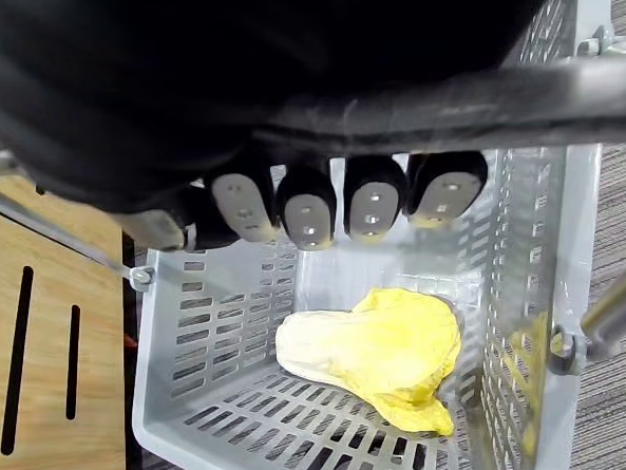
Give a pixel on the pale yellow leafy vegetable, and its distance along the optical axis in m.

(379, 352), 0.308 metres

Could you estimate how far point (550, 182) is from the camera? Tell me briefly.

The estimated depth of point (550, 182) from the camera is 0.164 metres.

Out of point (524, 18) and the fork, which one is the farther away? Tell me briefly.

I don't see the fork anywhere in the frame.

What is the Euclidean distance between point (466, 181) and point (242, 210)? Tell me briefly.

Straight-line distance, point (466, 181) to point (242, 210): 0.057 metres.

